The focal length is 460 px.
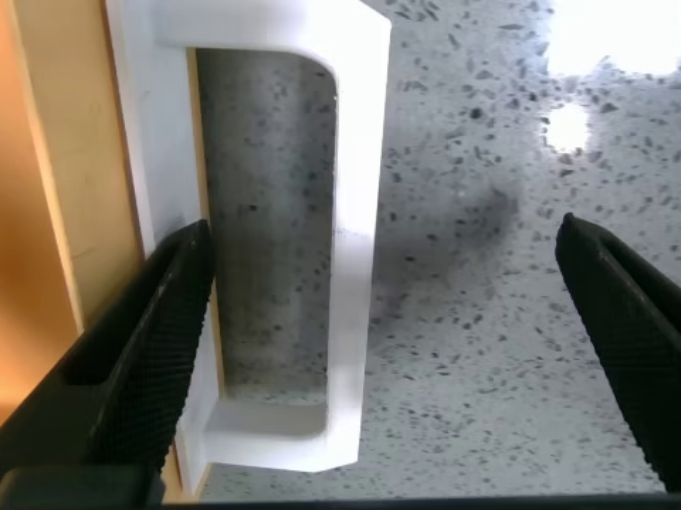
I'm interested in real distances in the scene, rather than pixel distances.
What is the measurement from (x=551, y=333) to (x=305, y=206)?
0.338 ft

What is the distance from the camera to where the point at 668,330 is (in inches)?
3.09

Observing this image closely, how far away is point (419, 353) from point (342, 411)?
46 millimetres

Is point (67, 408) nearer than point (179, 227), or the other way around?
point (67, 408)

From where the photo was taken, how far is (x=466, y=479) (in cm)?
20.7

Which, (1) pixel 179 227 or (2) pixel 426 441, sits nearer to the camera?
(1) pixel 179 227

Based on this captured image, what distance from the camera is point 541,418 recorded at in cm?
18.8

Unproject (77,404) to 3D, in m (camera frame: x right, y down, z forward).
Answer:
(-0.039, 0.022, 0.069)

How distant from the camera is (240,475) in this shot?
0.732 feet

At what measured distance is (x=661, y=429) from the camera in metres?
0.081

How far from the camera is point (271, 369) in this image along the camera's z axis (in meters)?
0.193

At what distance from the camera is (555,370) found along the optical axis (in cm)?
17.7

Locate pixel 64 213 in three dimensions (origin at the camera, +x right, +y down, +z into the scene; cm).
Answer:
(-5.4, -0.8, 9.0)

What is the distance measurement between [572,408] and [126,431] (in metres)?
0.173

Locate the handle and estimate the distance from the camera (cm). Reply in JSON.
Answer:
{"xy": [346, 211], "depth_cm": 12.3}

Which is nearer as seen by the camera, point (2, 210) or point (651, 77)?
point (651, 77)

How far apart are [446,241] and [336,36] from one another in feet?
0.268

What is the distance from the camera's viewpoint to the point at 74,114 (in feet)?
0.293
